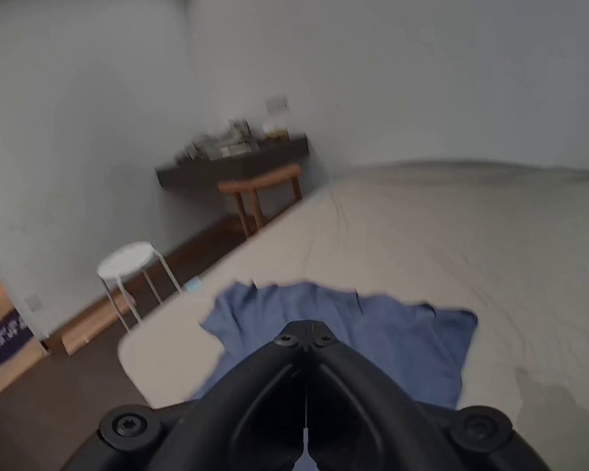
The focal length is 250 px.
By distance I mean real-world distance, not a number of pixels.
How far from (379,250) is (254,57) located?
1.60 m

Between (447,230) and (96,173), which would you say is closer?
(447,230)

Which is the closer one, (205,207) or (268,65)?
(268,65)

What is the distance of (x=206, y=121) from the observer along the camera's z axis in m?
1.94

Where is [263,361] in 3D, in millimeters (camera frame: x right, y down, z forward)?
(-11, 43, 80)

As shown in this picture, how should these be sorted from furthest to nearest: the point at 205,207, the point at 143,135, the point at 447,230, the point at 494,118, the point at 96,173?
the point at 205,207, the point at 143,135, the point at 96,173, the point at 494,118, the point at 447,230

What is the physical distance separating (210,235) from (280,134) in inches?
43.93

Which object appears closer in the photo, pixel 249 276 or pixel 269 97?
pixel 249 276

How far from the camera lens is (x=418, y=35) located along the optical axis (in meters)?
0.93

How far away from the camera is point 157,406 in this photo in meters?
0.33

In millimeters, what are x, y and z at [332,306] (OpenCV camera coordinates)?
(75, 142, 489)

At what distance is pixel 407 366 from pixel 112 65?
2.16 m

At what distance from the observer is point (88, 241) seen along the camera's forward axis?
1.29 m

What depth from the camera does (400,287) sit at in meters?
0.50

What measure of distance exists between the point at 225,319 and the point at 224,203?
184.7cm

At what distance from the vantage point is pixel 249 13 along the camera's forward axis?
129.3cm

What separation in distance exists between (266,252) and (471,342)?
1.914 feet

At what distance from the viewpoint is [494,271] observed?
44.4 centimetres

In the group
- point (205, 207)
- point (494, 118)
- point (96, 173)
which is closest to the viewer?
point (494, 118)

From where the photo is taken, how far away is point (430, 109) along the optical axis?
3.639 feet

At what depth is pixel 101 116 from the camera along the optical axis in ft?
4.04

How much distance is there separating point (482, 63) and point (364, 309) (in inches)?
53.12

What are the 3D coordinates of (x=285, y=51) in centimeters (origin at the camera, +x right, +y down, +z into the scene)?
(-7.2, -118.1, 133.9)
